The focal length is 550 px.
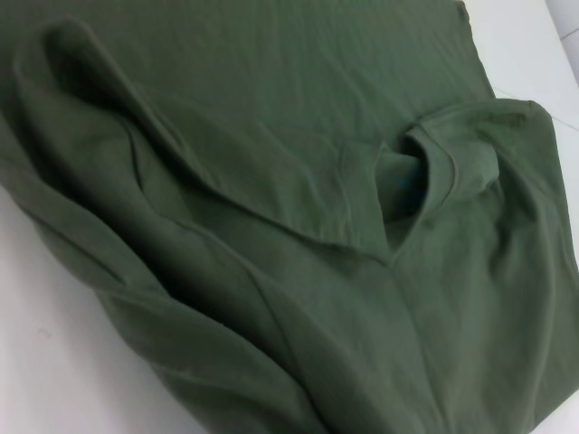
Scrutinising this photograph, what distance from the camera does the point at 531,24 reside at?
766 millimetres

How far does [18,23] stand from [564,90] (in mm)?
735

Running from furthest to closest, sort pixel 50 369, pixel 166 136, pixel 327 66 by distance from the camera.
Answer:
1. pixel 327 66
2. pixel 166 136
3. pixel 50 369

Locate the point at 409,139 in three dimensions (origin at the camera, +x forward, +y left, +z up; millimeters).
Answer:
(392, -89, 58)

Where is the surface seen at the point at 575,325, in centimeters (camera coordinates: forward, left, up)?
(44.1, -23.2, -8.3)

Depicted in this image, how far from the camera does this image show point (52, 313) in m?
0.192

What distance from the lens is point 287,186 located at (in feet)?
0.934

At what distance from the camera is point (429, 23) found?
500mm

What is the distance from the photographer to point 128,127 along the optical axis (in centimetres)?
23.3

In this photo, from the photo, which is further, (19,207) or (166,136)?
(166,136)

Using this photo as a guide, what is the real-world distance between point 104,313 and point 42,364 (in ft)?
0.092

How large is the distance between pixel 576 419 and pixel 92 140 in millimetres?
399

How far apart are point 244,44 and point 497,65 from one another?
0.391m

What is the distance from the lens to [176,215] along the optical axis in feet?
0.770

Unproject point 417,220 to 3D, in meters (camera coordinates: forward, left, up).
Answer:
(0.353, -0.086, 0.000)

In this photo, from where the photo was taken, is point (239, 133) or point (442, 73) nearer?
point (239, 133)

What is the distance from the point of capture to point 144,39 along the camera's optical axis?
26.5cm

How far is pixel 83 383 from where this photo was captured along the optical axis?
0.191 metres

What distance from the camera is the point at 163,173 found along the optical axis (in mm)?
240

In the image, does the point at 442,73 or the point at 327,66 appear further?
the point at 442,73

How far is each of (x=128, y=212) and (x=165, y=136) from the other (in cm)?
4.5

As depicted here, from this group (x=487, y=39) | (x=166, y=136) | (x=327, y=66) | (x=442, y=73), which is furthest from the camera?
(x=487, y=39)

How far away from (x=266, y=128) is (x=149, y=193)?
91 millimetres
